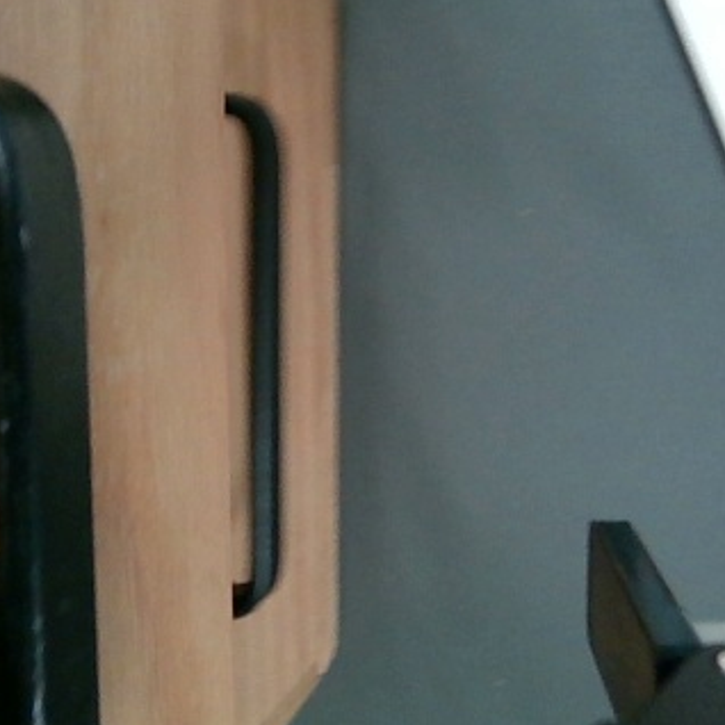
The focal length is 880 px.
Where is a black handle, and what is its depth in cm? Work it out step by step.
Position in the image: (265, 265)
Endpoints: (253, 98), (260, 602)
Size in the image = √((260 - 253)² + (602 - 98)²) = 504 px
Actual size ≈ 16.5 cm
Depth = focal length × actual size / size in the image = 880 × 16.5 / 504 = 28.8 cm
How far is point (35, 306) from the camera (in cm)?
11.2
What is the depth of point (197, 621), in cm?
20.7
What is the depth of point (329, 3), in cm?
38.2
